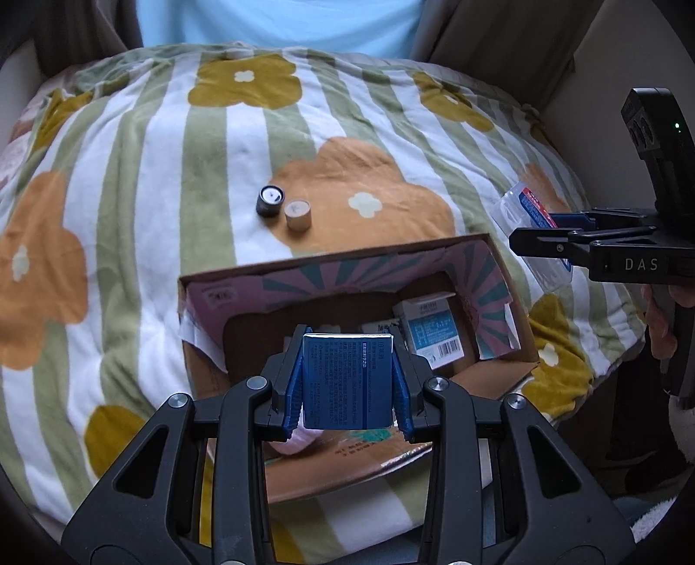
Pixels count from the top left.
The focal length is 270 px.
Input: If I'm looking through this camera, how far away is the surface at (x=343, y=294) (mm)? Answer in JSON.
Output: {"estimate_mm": 322}
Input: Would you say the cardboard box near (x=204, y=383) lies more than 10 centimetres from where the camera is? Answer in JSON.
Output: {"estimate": true}
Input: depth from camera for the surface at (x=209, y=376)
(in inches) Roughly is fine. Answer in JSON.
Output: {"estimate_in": 7}
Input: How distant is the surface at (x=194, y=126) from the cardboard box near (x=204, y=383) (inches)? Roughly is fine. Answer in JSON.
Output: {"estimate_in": 17}
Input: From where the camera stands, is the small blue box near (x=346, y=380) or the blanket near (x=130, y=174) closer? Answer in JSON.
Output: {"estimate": "small blue box"}
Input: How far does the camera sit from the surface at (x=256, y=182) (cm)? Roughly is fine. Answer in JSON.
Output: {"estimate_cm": 36}
